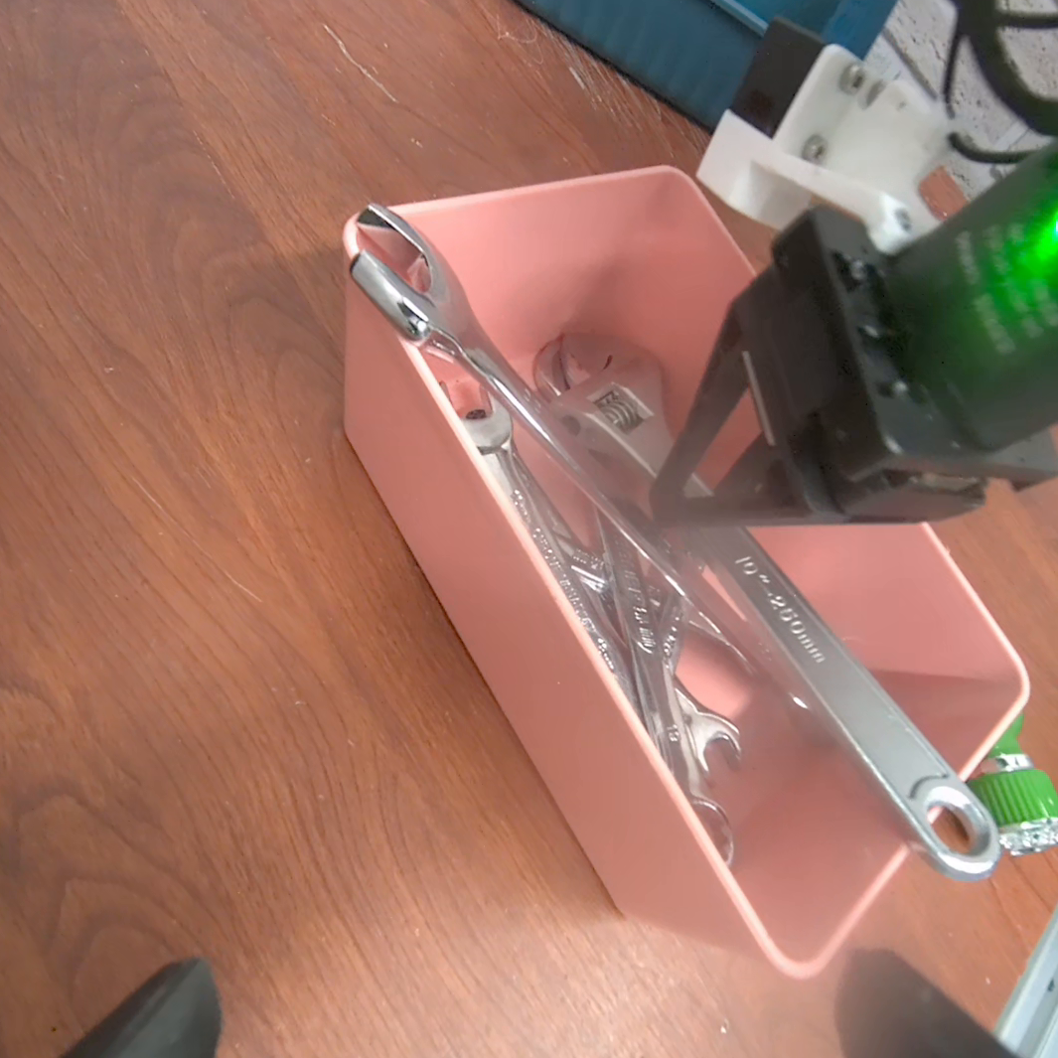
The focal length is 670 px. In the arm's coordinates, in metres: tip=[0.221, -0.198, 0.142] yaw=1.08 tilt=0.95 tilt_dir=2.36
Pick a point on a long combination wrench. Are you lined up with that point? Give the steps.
Long combination wrench: pixel (409, 286)
Going straight down, the gripper lands at: (384, 940)
Error right in the image ~ -0.021 m, after correcting for the viewing angle (in raw pixels, the point is right of the landing spot)
Error up in the image ~ 0.165 m
Image right, in the arm's axes = (cos(yaw), sin(yaw)) = (cos(1.08), sin(1.08)) = (0.471, 0.882)
Image up, in the arm's axes = (-sin(yaw), cos(yaw)) = (-0.882, 0.471)
Move = error right * image right + error up * image up = -0.021 * (0.471, 0.882) + 0.165 * (-0.882, 0.471) = (-0.155, 0.059) m
Target = tip + move = (0.221, -0.198) + (-0.155, 0.059) = (0.066, -0.139) m
Distance to move = sqrt((-0.155)**2 + 0.059**2) = 0.166 m
Lined up (within 0.02 m)? 0.166 >= 0.02, so no
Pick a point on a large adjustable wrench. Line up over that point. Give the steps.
Large adjustable wrench: pixel (813, 655)
Going straight down, the gripper lands at: (384, 940)
Error right in the image ~ 0.115 m
Error up in the image ~ 0.075 m
Image right, in the arm's axes = (cos(yaw), sin(yaw)) = (cos(1.08), sin(1.08)) = (0.471, 0.882)
Image up, in the arm's axes = (-sin(yaw), cos(yaw)) = (-0.882, 0.471)
Move = error right * image right + error up * image up = 0.115 * (0.471, 0.882) + 0.075 * (-0.882, 0.471) = (-0.012, 0.137) m
Target = tip + move = (0.221, -0.198) + (-0.012, 0.137) = (0.209, -0.061) m
Distance to move = sqrt((-0.012)**2 + 0.137**2) = 0.138 m
Lined up before moving (within 0.02 m)? 0.138 >= 0.02, so no
